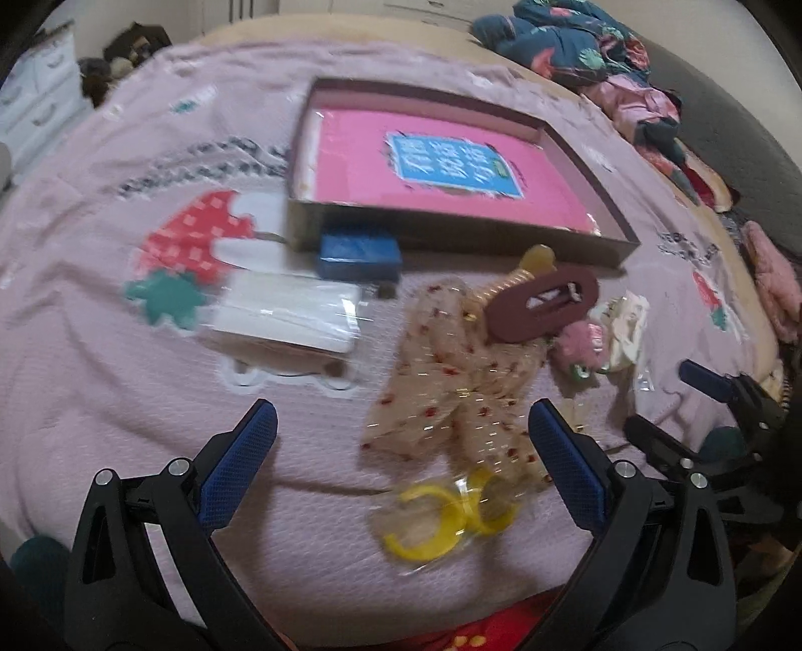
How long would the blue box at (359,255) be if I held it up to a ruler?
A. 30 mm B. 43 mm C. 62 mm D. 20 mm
B
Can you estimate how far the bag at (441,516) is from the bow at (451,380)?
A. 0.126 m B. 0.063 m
B
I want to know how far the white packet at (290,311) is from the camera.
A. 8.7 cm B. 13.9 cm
B
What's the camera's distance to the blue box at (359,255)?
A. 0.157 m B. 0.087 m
A
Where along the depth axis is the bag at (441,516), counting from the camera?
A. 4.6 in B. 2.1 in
A
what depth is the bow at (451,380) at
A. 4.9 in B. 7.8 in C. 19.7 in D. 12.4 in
A
